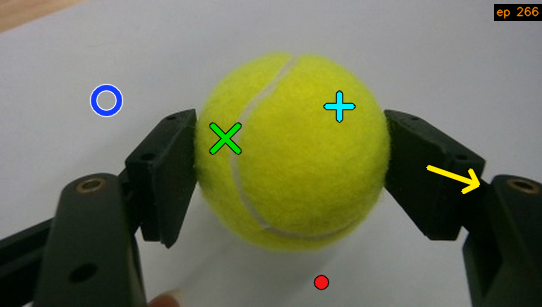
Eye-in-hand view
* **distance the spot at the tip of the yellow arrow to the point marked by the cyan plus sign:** 4 centimeters.
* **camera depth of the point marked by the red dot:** 13 centimeters.
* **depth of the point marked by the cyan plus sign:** 9 centimeters.
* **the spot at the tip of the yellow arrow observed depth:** 8 centimeters.
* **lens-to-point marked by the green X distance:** 9 centimeters.
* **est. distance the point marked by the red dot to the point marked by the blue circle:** 15 centimeters.
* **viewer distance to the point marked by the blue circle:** 15 centimeters.
